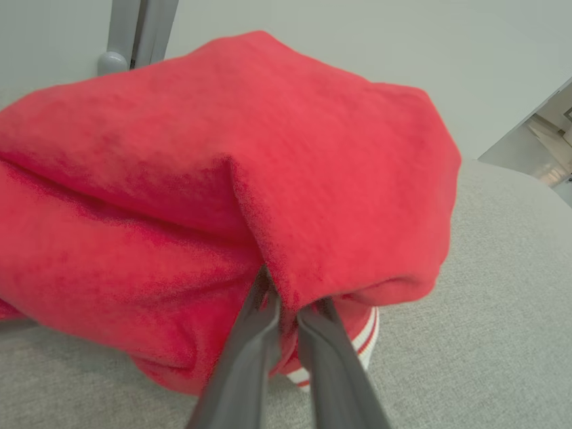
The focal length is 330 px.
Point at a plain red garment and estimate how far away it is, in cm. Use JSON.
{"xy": [226, 160], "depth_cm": 9.8}
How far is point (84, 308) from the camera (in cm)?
10.7
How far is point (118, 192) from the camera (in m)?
0.112
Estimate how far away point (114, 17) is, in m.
0.429
